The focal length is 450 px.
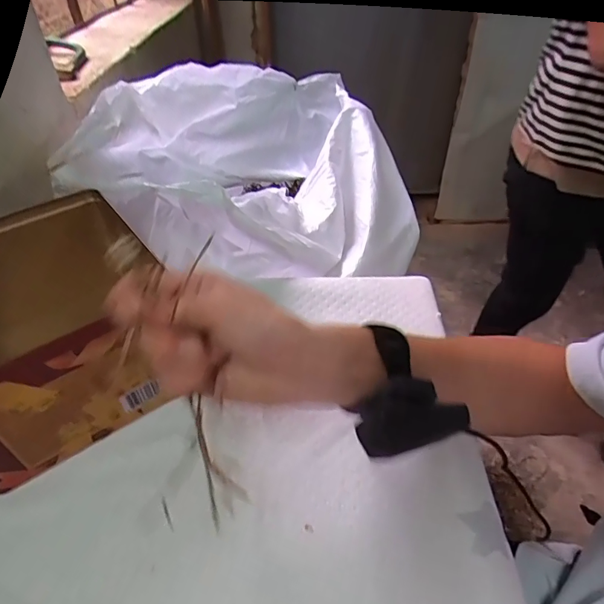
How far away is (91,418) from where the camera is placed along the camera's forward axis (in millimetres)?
355

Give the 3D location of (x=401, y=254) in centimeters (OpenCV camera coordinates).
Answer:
(14.1, -6.7, 63.9)

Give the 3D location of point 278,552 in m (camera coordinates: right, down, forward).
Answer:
(-0.016, 0.171, 0.308)

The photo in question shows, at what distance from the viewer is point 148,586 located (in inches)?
11.50

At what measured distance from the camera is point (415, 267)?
1718 millimetres

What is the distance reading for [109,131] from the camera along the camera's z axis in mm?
562

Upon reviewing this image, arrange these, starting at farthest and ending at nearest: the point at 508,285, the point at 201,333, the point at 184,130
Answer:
1. the point at 508,285
2. the point at 184,130
3. the point at 201,333

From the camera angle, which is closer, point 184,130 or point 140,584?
point 140,584

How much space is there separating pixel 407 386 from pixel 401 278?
244 mm

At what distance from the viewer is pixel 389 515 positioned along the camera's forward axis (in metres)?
0.321

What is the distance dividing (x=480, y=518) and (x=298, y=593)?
0.137 m

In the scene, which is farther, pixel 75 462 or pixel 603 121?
pixel 603 121

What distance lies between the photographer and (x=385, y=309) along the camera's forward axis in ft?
1.540

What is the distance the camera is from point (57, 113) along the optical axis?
0.619 m

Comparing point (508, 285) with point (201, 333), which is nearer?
point (201, 333)

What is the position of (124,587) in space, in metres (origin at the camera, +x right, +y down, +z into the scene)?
(-0.115, 0.186, 0.293)

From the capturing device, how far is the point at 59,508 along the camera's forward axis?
333 mm

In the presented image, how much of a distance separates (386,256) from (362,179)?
12.8cm

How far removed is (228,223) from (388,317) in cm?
19.6

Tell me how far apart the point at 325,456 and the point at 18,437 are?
8.85 inches

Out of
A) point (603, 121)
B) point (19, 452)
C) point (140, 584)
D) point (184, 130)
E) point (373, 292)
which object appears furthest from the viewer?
point (184, 130)

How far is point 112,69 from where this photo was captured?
2.581ft
